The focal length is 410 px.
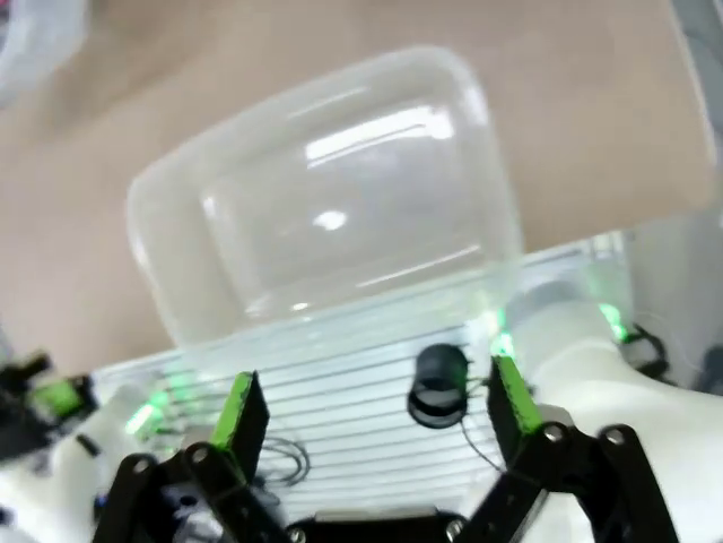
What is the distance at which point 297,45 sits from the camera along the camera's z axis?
1.186 ft

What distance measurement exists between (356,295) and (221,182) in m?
0.192

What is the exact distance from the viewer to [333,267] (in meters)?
0.421

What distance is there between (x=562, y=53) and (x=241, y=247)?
1.271 ft

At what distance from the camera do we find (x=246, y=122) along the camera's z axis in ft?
1.296

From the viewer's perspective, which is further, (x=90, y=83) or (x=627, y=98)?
(x=90, y=83)

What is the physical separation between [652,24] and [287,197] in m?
0.426

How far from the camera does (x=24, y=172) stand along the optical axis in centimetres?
49.6

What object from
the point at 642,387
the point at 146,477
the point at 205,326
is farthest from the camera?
the point at 205,326

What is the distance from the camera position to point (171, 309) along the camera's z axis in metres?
0.370

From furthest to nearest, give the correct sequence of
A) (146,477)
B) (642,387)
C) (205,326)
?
(205,326) > (642,387) > (146,477)

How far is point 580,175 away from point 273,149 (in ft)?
0.997

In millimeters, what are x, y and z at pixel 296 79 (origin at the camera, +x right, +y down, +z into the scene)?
(-65, -200, 373)

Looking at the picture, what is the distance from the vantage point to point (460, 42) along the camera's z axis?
1.080ft

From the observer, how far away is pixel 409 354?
595mm

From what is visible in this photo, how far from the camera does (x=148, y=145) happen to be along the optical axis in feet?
1.408

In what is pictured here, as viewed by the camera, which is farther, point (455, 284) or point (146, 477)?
point (455, 284)

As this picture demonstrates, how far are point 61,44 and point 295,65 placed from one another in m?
0.410

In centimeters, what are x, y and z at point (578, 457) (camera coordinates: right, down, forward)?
(5.5, 4.5, 8.6)

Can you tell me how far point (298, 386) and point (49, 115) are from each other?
59.7 centimetres

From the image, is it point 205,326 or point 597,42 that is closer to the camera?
point 597,42

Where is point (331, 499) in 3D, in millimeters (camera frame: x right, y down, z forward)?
(-59, 424, 714)

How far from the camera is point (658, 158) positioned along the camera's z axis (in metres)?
0.314
